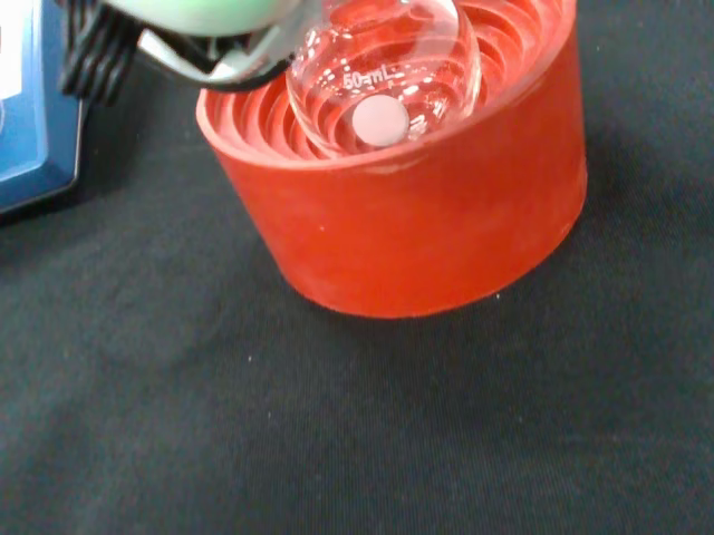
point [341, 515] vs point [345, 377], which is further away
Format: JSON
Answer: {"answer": "point [345, 377]"}
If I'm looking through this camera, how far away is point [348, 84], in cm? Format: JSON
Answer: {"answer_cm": 16.5}
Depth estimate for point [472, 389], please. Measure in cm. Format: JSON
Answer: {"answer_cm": 15.2}
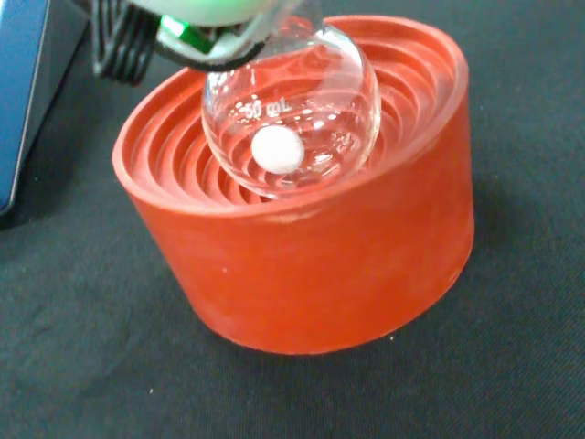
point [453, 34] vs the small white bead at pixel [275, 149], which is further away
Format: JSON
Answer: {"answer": "point [453, 34]"}
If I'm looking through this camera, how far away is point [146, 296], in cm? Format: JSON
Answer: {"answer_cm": 18.0}
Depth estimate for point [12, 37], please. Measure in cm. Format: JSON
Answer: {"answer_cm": 26.4}
